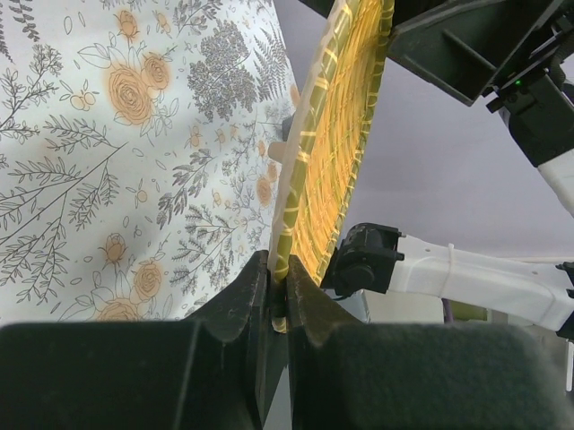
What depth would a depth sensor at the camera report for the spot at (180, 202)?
30.9cm.
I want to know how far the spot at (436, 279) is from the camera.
42.1cm.
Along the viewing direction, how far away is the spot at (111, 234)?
24.1cm.
